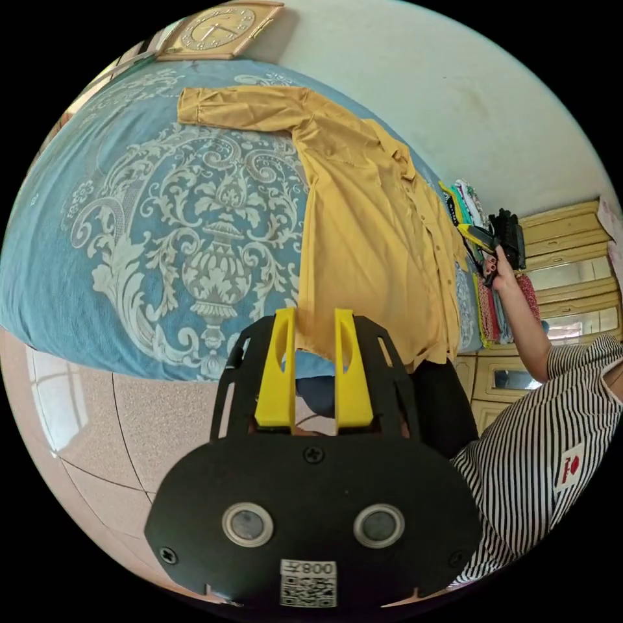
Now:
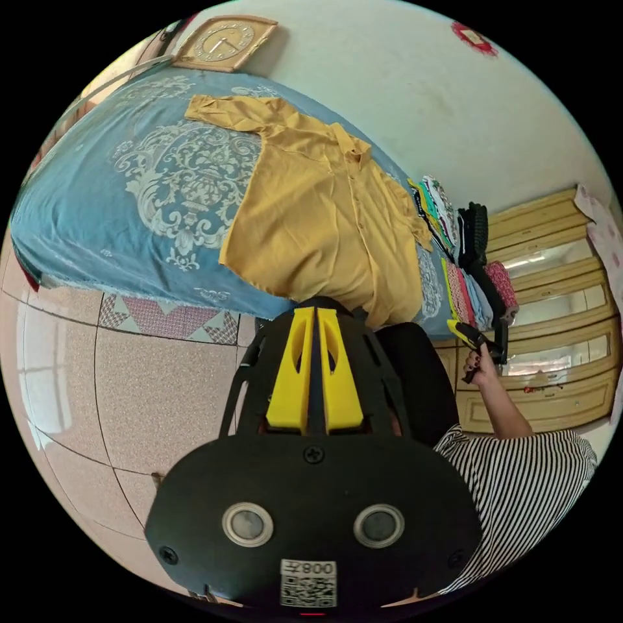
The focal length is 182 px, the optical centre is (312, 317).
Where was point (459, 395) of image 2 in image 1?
[476, 405]
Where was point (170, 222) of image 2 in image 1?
[182, 348]
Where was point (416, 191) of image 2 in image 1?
[448, 196]
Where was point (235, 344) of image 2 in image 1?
hidden
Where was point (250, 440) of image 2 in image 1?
on the gripper
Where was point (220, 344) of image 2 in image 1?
hidden
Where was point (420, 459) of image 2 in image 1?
on the gripper
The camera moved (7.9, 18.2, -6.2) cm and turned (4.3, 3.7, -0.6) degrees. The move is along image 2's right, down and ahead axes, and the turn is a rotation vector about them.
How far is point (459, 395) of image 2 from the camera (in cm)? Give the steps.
Match in image 1: (476, 405)
Lens distortion: too large to triangulate
Depth by eye ≈ 120.4 cm
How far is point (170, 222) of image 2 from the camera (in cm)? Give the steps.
Match in image 1: (182, 348)
Lens distortion: too large to triangulate
Depth by eye ≈ 20.2 cm
